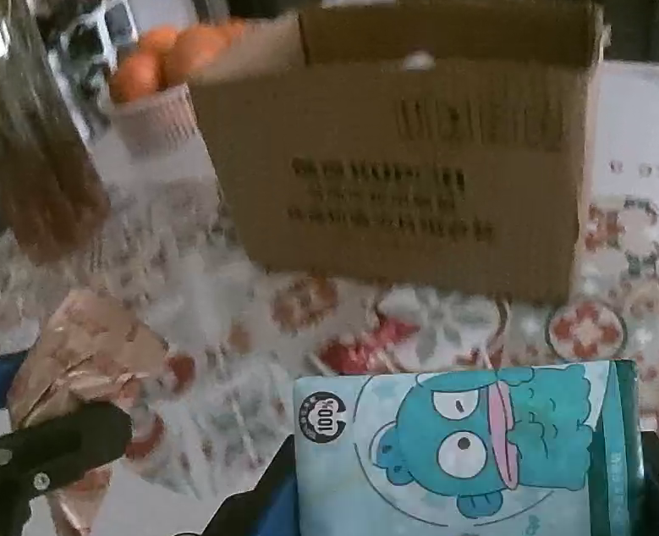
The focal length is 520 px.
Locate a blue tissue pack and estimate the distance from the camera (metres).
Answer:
[469,483], 0.088 metres

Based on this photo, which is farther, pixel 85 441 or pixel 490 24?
pixel 490 24

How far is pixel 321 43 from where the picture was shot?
395 mm

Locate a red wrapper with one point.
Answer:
(368, 348)

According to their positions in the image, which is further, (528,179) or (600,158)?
(600,158)

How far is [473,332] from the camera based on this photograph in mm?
300

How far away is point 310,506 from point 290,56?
0.37 m

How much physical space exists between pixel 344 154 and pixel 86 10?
1.77m

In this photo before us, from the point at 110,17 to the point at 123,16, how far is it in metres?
0.07

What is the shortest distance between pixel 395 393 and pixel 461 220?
0.638ft

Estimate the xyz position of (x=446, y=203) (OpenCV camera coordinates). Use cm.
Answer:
(6.2, -3.5, 27.4)

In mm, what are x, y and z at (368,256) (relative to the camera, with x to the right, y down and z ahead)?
(25, -7, 332)

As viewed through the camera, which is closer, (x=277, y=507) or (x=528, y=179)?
(x=277, y=507)

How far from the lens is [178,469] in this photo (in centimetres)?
28.6

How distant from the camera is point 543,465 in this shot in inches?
3.33

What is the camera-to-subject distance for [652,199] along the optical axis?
0.34 m

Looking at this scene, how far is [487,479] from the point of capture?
87mm

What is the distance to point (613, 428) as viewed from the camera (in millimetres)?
83

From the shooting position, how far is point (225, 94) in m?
0.29
